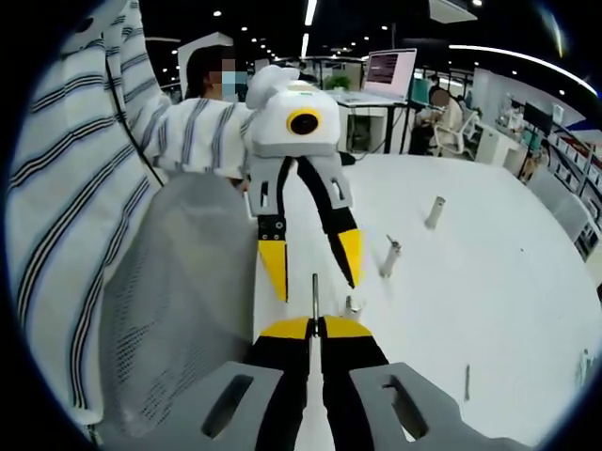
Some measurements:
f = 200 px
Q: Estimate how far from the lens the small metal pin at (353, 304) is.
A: About 7.0 in
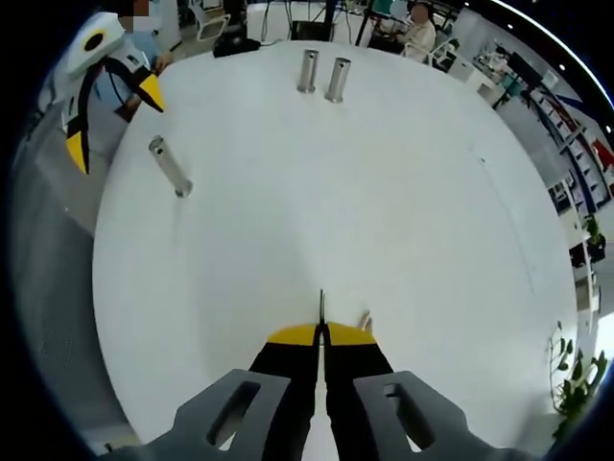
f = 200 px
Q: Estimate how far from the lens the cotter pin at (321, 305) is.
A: About 5.6 in
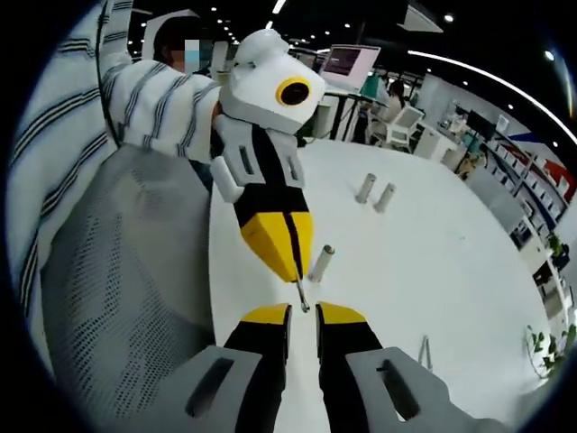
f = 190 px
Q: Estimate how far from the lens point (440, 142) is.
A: About 96.7 in
